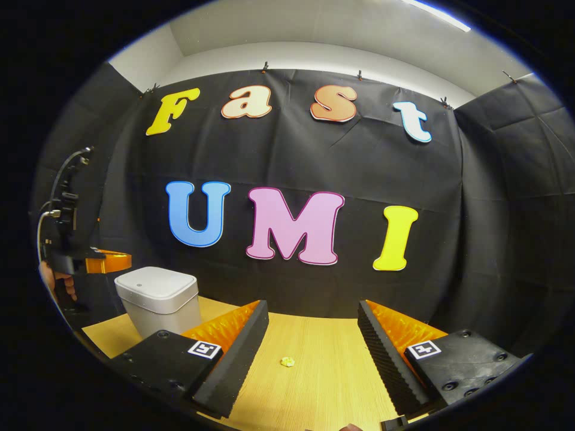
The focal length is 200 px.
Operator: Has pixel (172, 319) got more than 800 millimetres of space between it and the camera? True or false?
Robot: False
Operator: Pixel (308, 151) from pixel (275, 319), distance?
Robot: 811 millimetres
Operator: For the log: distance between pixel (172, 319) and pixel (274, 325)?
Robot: 457 millimetres
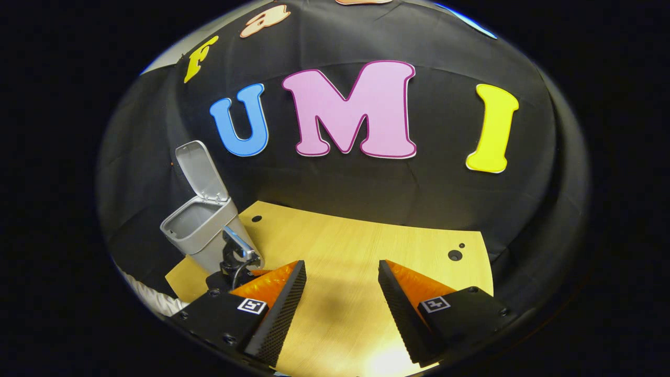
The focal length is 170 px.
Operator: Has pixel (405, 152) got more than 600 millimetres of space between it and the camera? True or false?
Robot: False
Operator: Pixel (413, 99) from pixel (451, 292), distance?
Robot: 437 millimetres
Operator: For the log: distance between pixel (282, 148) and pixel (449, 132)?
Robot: 541 millimetres
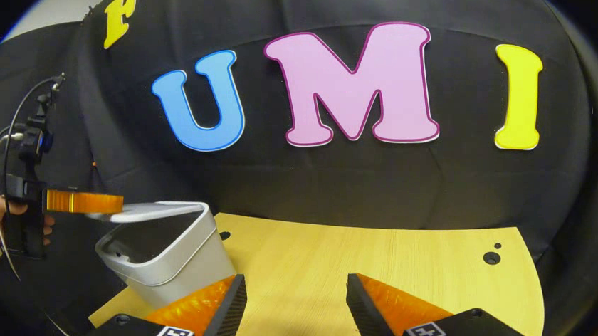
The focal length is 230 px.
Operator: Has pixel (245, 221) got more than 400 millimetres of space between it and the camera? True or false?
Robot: True
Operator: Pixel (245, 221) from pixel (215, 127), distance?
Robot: 432 millimetres
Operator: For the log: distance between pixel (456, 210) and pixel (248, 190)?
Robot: 675 millimetres
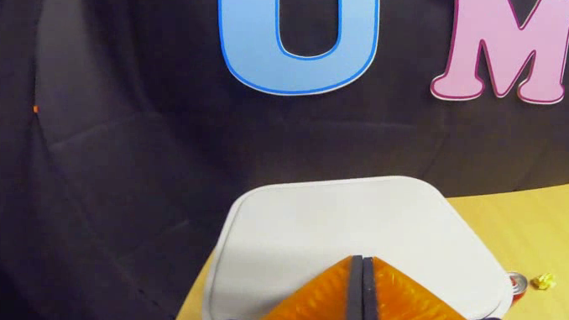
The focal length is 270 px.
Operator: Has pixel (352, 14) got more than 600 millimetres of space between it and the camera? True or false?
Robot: False
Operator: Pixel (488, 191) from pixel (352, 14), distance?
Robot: 615 millimetres
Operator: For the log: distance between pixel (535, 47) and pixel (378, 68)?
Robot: 348 millimetres
